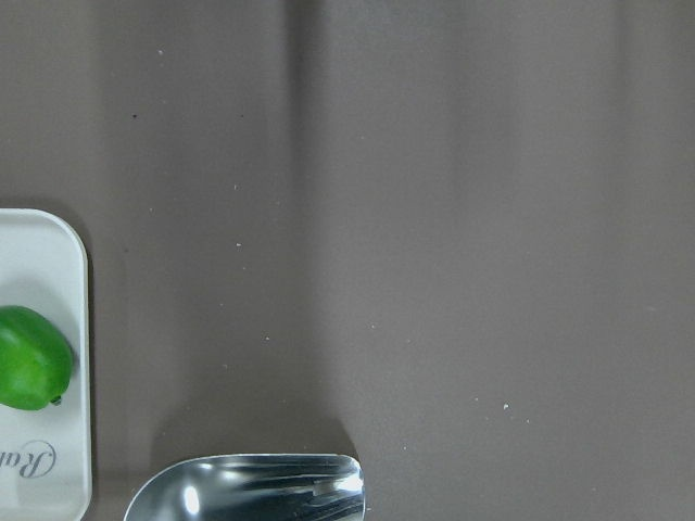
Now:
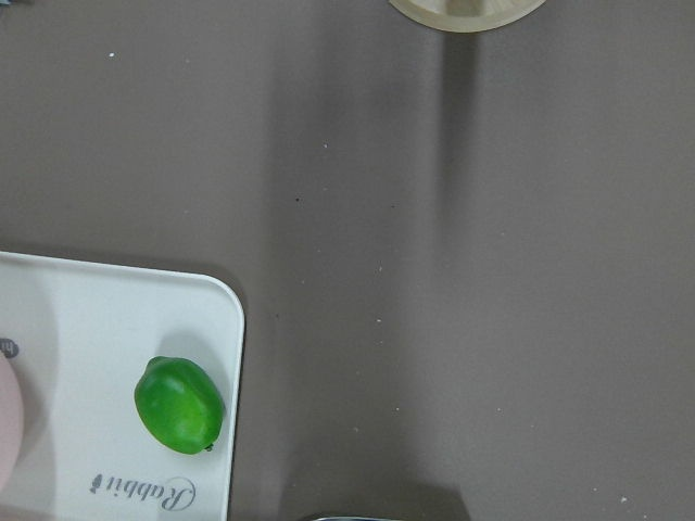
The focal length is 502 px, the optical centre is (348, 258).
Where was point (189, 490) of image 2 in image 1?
[48, 453]
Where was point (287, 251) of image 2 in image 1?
[129, 175]
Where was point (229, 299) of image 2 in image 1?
[67, 235]
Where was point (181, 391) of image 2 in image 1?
[11, 339]
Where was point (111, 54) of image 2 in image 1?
out of view
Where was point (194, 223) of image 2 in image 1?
[19, 151]
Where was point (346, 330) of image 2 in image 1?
[205, 258]
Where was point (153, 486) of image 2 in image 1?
[7, 454]
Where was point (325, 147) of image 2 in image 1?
[160, 52]
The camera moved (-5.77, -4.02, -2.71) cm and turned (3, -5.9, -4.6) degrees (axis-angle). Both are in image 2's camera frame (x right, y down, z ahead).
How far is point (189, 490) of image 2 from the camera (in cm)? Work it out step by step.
Same point in image 1: (48, 453)
Lens distortion: small
Corrected for the turn = (48, 453) rotated by (-3, 5.9, 4.6) degrees = (94, 450)
Shift in x = 94 − 189 = -95 px
Pixels from centre = 94 − 348 = -254 px
Depth = (focal length × move right − pixels from centre × move ahead) ÷ shift = (502 × (-5.77) − (-254) × (-2.71)) ÷ (-95) = (-2896.54 − 688.34) ÷ (-95) = -3584.88 ÷ (-95) = 37.7 cm
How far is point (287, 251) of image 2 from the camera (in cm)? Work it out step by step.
Same point in image 1: (129, 175)
Lens distortion: small
Corrected for the turn = (129, 175) rotated by (-3, 5.9, 4.6) degrees = (195, 190)
Shift in x = 195 − 287 = -92 px
Pixels from centre = 195 − 348 = -153 px
Depth = (focal length × move right − pixels from centre × move ahead) ÷ shift = (502 × (-5.77) − (-153) × (-2.71)) ÷ (-92) = (-2896.54 − 414.63) ÷ (-92) = -3311.17 ÷ (-92) = 36.0 cm
